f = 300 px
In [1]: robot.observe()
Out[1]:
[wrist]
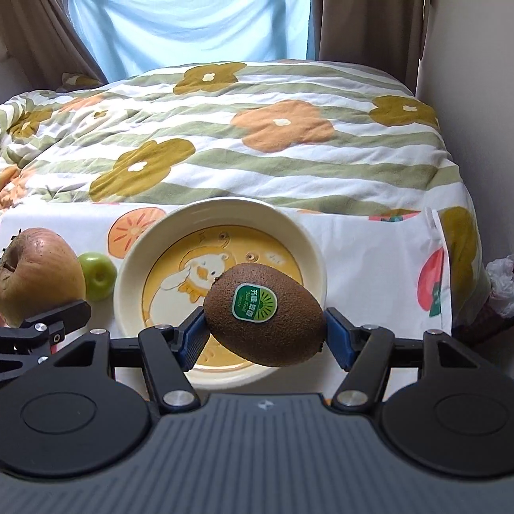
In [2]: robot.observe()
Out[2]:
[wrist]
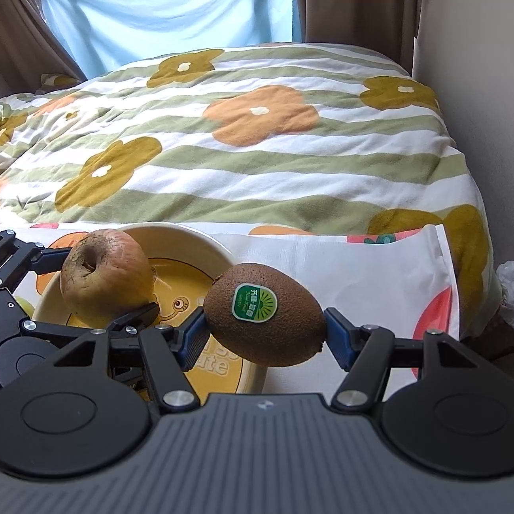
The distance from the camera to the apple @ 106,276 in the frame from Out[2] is 0.172 m.
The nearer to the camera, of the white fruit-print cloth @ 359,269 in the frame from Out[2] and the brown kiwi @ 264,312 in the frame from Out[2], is the brown kiwi.
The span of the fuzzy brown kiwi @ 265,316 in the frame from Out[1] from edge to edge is 0.056 m.
